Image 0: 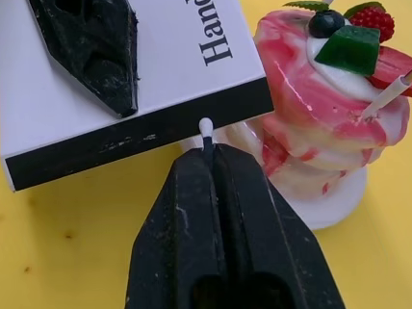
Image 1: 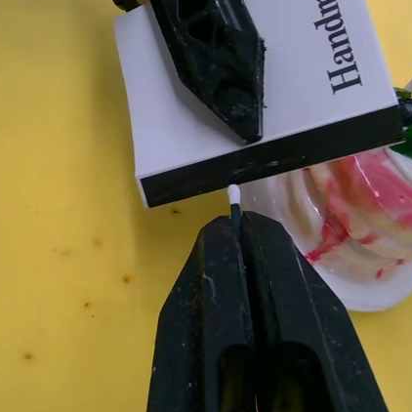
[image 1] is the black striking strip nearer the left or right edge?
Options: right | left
right
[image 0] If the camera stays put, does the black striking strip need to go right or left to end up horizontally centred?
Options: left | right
right
